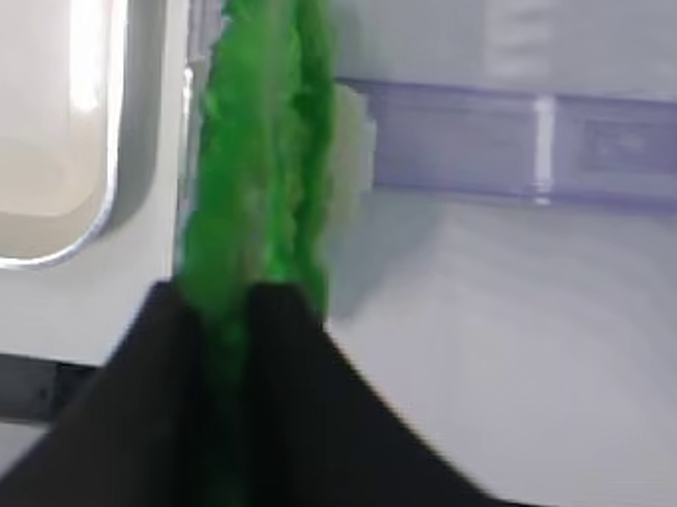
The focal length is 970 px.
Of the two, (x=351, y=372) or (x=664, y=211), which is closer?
(x=351, y=372)

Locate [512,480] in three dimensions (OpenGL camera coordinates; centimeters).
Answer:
(5.4, -7.1, -33.0)

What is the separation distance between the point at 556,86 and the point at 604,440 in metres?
0.113

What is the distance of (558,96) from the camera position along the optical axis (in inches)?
11.80

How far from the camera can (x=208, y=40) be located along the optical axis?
29.6cm

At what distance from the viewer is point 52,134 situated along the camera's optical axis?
305mm

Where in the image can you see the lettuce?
(259, 118)

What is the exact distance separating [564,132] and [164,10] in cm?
12.8

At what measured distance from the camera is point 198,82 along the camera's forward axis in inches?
11.75

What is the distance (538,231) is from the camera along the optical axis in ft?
1.018

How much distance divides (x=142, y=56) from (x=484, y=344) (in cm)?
14.1

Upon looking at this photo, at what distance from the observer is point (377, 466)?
0.080m

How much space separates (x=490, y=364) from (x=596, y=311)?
3.6 centimetres

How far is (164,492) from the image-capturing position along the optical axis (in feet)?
0.248

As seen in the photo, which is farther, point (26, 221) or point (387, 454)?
point (26, 221)

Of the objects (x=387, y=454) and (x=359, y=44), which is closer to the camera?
(x=387, y=454)

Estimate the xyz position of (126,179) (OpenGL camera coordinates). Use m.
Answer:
(-0.068, 0.023, -0.307)

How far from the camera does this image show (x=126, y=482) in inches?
2.98
